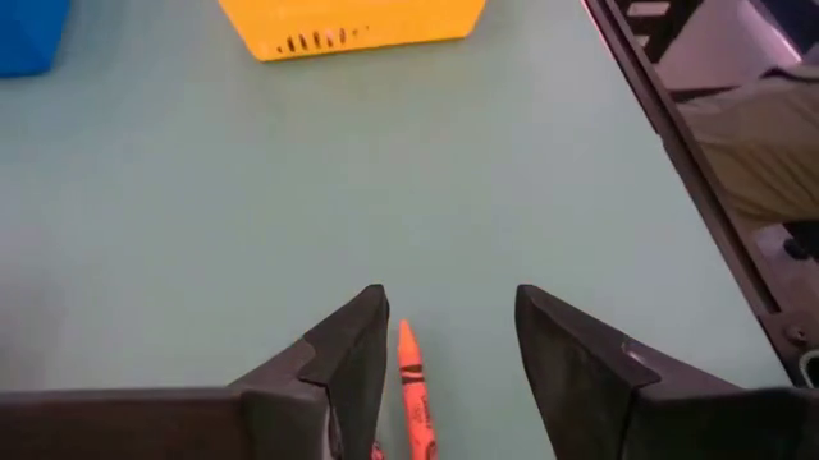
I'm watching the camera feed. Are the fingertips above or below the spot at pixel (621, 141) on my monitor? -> below
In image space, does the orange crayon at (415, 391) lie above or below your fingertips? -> below
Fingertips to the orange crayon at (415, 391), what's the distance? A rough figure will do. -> 2 inches
